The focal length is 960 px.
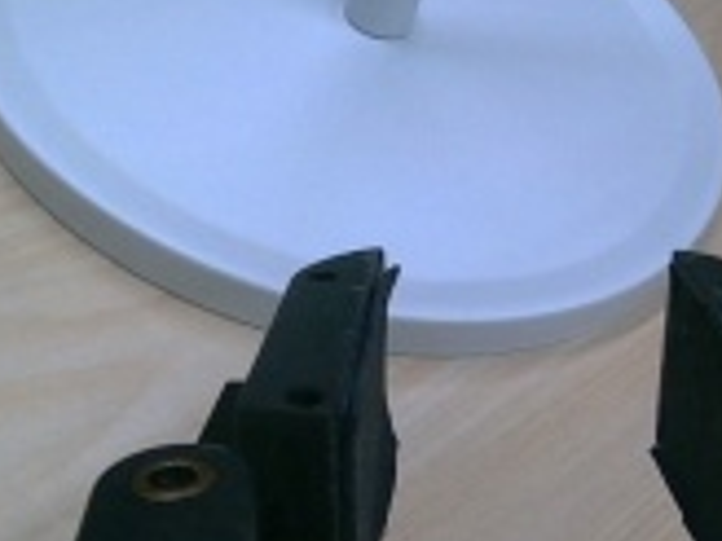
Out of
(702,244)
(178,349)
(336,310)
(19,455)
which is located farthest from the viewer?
(702,244)

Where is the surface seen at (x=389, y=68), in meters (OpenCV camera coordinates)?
(0.008, -0.052, 0.254)

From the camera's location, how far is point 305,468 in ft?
0.258

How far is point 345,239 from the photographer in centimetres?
21.1

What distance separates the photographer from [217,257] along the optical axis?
0.199 metres

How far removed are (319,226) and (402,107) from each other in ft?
0.162

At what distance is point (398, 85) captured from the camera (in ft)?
0.821

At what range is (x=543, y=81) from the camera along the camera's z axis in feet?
0.874

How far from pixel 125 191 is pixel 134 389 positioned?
0.043m

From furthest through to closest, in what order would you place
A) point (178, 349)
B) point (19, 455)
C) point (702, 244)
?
1. point (702, 244)
2. point (178, 349)
3. point (19, 455)

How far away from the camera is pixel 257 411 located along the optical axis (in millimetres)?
79

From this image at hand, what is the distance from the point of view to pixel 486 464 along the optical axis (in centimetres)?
19.3

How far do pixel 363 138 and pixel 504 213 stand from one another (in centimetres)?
3.8

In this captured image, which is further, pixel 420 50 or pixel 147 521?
pixel 420 50

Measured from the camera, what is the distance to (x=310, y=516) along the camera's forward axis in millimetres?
79

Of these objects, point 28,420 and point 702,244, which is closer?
point 28,420

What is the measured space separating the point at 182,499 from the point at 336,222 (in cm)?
14.5

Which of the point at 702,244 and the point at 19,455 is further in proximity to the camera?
the point at 702,244

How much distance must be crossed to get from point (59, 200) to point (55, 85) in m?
0.030

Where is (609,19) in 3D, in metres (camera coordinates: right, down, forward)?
(0.077, -0.078, 0.295)

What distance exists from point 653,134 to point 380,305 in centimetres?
18.4

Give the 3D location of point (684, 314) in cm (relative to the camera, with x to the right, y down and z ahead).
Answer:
(3.5, 0.5, 9.9)

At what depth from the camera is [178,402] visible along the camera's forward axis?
188 mm
